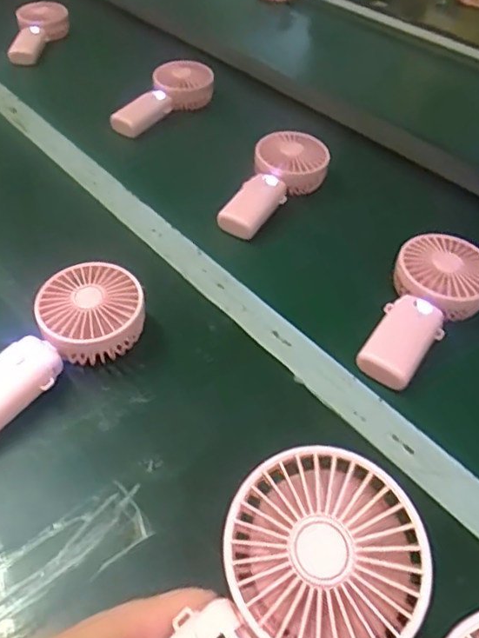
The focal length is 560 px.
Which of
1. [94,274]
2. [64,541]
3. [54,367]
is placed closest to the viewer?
[64,541]

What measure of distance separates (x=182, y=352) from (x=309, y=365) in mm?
108

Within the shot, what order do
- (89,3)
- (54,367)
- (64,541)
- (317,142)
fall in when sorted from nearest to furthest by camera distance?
(64,541), (54,367), (317,142), (89,3)

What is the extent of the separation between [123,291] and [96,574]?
20.7cm

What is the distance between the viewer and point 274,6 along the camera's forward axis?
1109 millimetres

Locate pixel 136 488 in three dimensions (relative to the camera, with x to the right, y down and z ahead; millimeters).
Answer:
(-72, 117, 400)

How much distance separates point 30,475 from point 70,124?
1.006 meters

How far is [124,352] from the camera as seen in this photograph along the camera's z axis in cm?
47.0

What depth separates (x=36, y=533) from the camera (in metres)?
0.372

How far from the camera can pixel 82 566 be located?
0.365 metres

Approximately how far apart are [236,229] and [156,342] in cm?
17.7

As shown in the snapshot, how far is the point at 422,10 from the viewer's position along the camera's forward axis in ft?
4.372

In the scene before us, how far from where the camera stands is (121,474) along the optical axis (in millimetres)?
404

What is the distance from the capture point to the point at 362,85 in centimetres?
128.7

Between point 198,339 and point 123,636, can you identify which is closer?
point 123,636

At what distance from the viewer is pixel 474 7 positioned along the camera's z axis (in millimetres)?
1198

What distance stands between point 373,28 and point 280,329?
3.085 ft

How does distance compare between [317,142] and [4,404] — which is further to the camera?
[317,142]

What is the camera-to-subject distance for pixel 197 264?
55.8 cm

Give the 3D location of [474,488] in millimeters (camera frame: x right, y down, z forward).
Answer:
(167, 119, 436)

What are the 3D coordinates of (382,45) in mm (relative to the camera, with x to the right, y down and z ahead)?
(313, -598, 1203)

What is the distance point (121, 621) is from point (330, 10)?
1.188 m

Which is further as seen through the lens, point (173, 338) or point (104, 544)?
point (173, 338)
